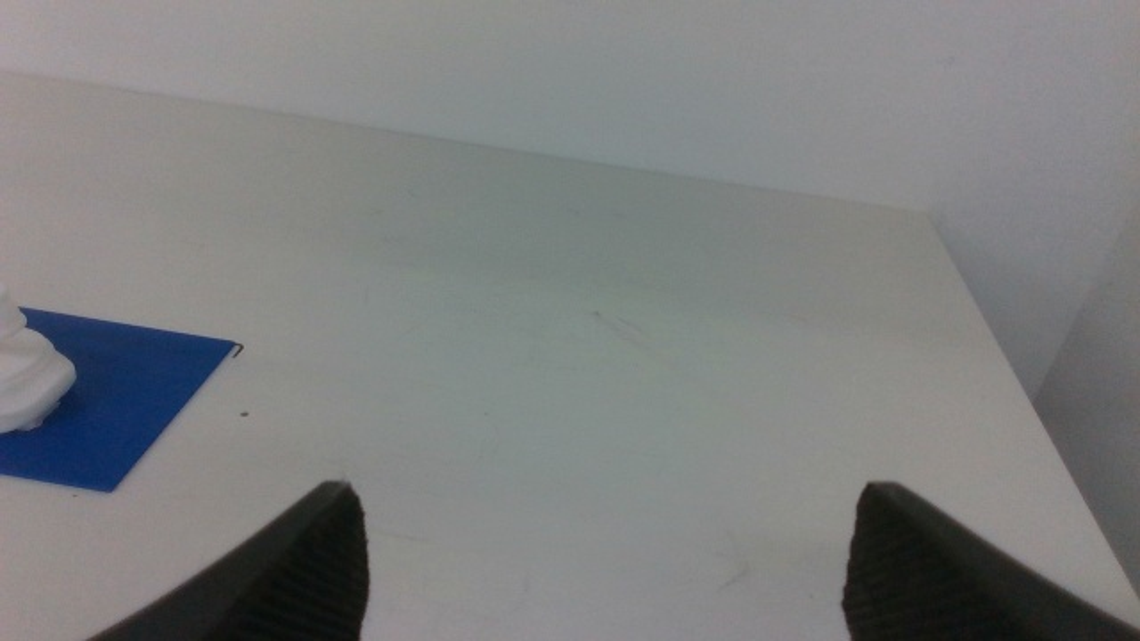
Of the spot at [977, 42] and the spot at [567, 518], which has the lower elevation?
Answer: It's the spot at [567, 518].
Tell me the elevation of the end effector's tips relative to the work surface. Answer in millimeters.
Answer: The tips are 154 mm up.
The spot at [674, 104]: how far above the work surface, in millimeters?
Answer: Its height is 55 mm.
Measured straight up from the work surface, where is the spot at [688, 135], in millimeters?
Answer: It's 32 mm up.
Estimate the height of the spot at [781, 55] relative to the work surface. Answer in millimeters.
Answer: Its height is 102 mm.
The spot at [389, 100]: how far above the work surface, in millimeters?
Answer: Its height is 24 mm.
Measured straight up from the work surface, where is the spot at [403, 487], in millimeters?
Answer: Its height is 0 mm.
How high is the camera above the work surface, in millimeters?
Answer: It's 243 mm up.
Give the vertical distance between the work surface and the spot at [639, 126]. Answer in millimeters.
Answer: Its height is 33 mm.
